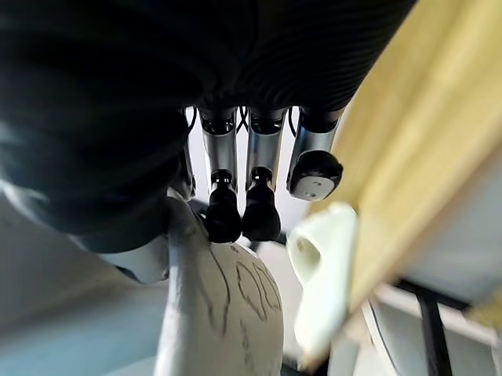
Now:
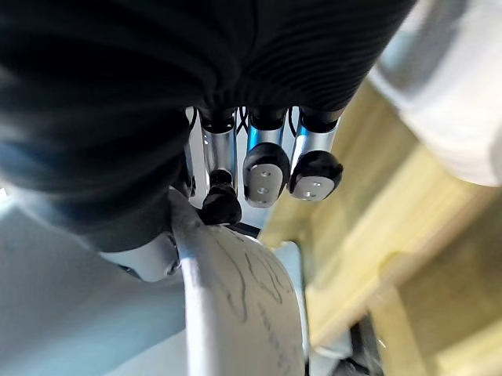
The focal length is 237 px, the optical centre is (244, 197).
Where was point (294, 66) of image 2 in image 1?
on the gripper
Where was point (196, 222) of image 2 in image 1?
on the gripper
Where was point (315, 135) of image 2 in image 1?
on the gripper
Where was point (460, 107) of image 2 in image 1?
out of view
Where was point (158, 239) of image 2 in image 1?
on the gripper
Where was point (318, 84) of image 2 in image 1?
on the gripper
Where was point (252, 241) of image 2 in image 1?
on the gripper
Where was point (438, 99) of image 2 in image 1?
out of view
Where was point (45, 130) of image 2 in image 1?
on the gripper
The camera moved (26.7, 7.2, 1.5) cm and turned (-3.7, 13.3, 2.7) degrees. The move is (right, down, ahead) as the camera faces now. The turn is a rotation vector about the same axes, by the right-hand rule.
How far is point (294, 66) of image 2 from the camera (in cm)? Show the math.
Same point in image 1: it moves with the camera, so can't triangulate
Estimated depth ~ 6.0 cm
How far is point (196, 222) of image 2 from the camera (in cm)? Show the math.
Same point in image 1: it moves with the camera, so can't triangulate
Estimated depth ~ 8.6 cm
